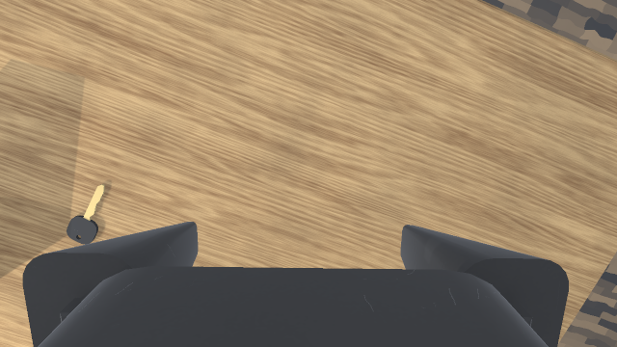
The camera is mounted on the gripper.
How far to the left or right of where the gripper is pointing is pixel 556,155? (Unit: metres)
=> 0.209 metres to the right.
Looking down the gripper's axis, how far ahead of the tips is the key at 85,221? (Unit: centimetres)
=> 19.9 centimetres.
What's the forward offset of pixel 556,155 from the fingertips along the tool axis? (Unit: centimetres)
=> 20.3 centimetres.
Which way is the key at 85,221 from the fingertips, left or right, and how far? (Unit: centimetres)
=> 18.0 centimetres to the left.
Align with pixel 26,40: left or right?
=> Left.
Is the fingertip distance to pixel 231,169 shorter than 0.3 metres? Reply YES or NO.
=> YES.
